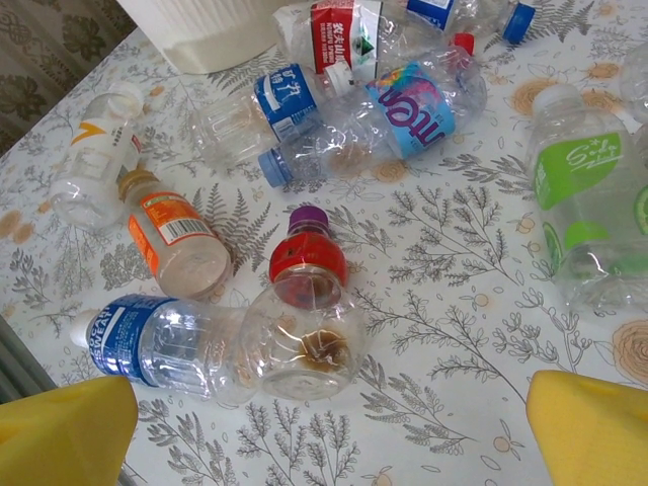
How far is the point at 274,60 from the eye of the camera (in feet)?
1.58

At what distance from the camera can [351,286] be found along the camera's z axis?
1.009ft

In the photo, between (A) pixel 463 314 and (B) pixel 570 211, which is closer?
(B) pixel 570 211

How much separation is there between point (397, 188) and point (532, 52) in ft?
0.62

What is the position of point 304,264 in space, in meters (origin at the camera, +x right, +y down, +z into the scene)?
(-0.015, 0.015, 0.264)

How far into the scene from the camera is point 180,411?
11.68 inches

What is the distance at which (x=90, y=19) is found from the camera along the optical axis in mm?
647

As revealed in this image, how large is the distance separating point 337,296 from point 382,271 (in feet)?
0.20

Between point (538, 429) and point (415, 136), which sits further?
point (415, 136)

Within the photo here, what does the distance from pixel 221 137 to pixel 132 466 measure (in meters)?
0.28

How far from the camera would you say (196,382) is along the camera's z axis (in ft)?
0.82

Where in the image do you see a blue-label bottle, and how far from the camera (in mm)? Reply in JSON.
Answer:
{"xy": [151, 344], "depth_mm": 261}

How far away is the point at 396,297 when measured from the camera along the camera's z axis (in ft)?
0.95

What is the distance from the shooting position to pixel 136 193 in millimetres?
353

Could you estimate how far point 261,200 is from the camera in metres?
0.38

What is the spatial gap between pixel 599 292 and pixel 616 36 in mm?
264

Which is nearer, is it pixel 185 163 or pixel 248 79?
pixel 185 163

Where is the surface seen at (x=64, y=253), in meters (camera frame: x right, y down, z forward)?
(-0.284, 0.012, 0.424)
